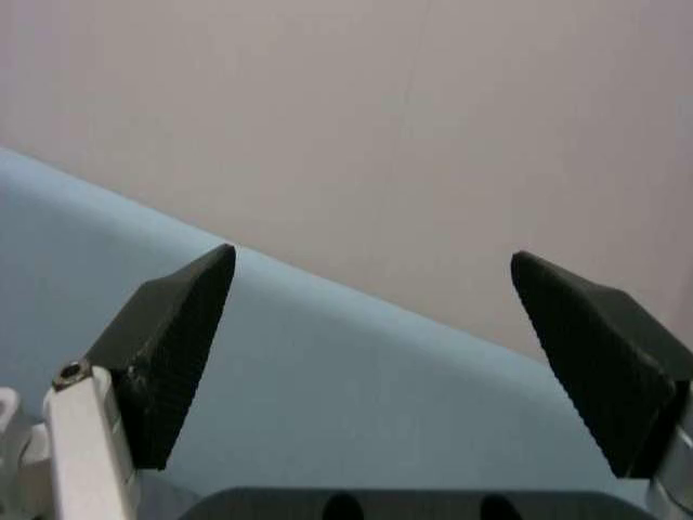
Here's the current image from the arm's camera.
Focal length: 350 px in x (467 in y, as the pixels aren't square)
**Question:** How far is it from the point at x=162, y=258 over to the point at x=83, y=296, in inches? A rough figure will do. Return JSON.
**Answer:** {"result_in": 3}

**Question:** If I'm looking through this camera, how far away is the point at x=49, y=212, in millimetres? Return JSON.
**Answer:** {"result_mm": 375}

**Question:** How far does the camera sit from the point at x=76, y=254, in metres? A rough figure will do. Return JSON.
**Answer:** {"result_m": 0.37}

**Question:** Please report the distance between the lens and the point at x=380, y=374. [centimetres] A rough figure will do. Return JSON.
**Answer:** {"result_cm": 34}

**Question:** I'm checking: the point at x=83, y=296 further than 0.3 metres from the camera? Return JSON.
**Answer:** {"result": true}

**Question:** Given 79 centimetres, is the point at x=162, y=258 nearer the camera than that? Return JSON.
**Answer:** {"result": true}

